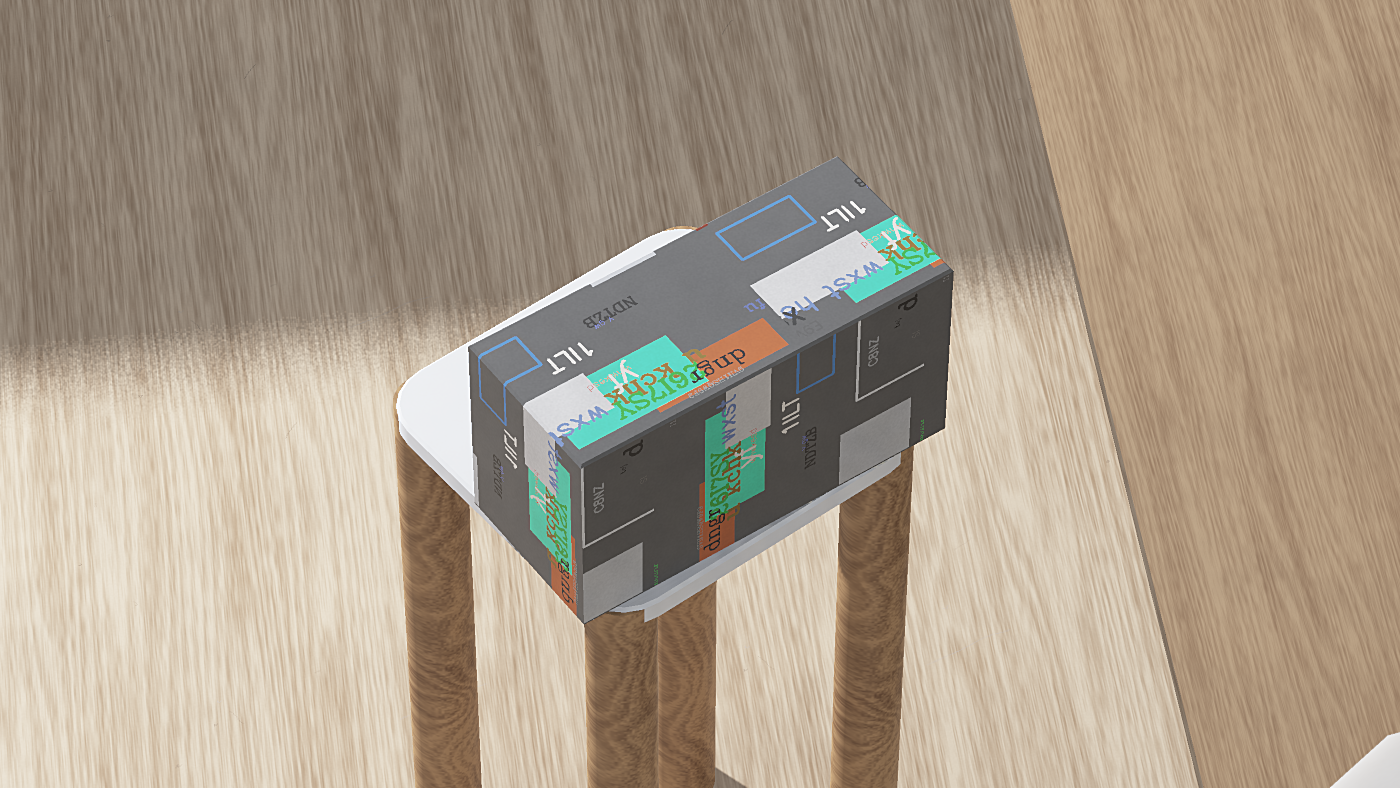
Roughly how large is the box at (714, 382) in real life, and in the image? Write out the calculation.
True size ≈ 14.8 cm
Edges: (481, 510), (941, 259)
Size in the image = √((941 − 481)² + (510 − 259)²) = 524 px
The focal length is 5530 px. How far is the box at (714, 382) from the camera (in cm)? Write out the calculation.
Depth = focal length × true size / size in the image = 5530 × 14.8 / 524 = 156.2 cm
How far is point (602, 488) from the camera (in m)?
1.50
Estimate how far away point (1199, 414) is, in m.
3.09
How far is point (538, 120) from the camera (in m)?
2.02
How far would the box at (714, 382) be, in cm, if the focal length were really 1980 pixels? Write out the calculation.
Depth = focal length × true size / size in the image = 1980 × 14.8 / 524 = 55.9 cm
